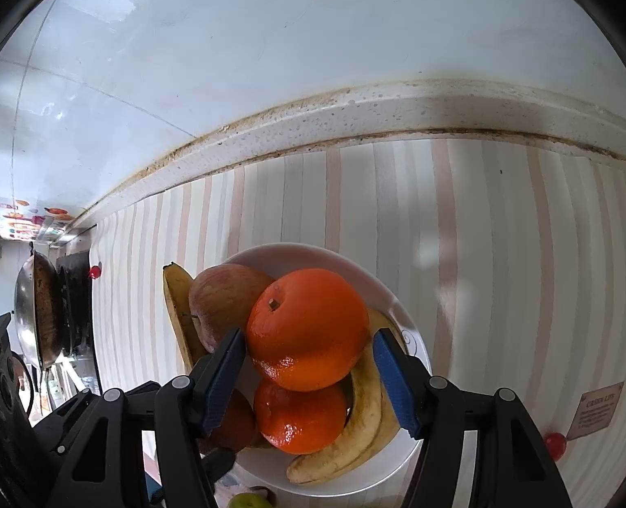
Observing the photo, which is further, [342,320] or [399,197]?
[399,197]

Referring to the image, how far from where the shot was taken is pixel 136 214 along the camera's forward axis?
0.32 m

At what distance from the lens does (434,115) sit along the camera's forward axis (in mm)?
146

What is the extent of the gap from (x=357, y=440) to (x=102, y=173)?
393mm

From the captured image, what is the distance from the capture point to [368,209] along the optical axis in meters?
0.18

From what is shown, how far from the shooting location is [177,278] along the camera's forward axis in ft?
0.56

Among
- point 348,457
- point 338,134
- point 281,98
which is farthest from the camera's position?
point 338,134

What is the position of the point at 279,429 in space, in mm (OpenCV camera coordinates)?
(-19, 104, 122)

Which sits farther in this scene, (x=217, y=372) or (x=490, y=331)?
(x=490, y=331)

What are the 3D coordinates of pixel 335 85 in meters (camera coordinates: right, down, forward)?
(0.016, -0.116, 0.145)

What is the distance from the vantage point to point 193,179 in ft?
0.87

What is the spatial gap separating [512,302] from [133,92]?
12.04 inches

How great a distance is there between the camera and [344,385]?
0.14m

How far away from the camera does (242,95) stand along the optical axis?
0.15 meters

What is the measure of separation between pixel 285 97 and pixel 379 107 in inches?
2.66

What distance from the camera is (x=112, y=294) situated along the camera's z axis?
33.7 centimetres

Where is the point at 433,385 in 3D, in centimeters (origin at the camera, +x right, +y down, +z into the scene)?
(4.0, 4.2, 6.8)

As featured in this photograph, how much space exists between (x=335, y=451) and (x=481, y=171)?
0.22 m

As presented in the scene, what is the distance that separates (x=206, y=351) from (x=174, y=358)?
0.409ft

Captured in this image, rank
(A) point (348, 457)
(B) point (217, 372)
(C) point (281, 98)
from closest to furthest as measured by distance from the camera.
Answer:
(B) point (217, 372), (A) point (348, 457), (C) point (281, 98)

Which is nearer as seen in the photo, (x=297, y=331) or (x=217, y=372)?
(x=217, y=372)

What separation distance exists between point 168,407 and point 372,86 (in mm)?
198

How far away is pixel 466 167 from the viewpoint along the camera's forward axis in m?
0.15
